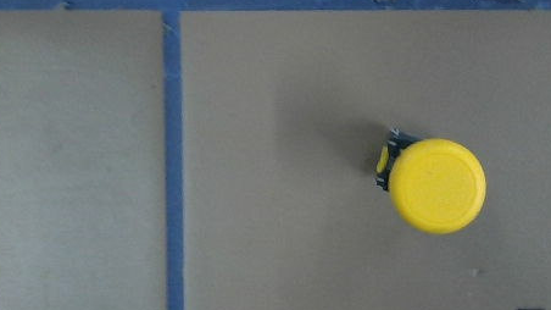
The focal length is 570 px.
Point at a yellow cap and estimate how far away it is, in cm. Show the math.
Location: (438, 178)
Opposite edges: (389, 186), (485, 186)
Apparent size = 485 - 389 = 96 px
True size ~ 3.8 cm
Distance from the camera = focal length * true size / apparent size = 570 * 3.8 / 96 = 22.6 cm
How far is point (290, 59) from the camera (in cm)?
30.2
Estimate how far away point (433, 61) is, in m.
0.30
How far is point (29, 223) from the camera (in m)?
0.32
